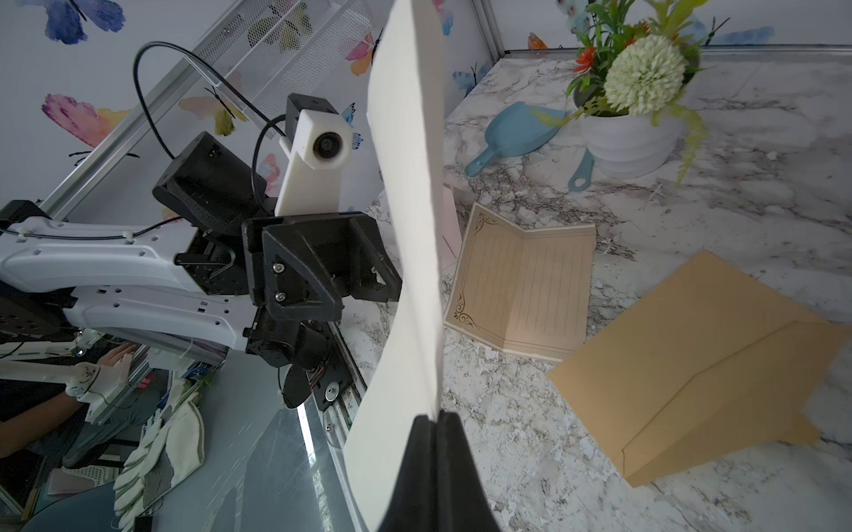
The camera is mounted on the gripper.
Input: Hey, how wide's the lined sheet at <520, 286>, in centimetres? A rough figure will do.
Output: roughly 17 centimetres
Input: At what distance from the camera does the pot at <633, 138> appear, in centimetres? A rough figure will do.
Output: roughly 35 centimetres
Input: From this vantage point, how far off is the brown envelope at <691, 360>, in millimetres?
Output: roughly 294 millimetres
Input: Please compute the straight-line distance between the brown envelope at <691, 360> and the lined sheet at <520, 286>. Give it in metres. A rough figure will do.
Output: roughly 0.19 metres
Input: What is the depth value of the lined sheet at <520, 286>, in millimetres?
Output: roughly 428 millimetres
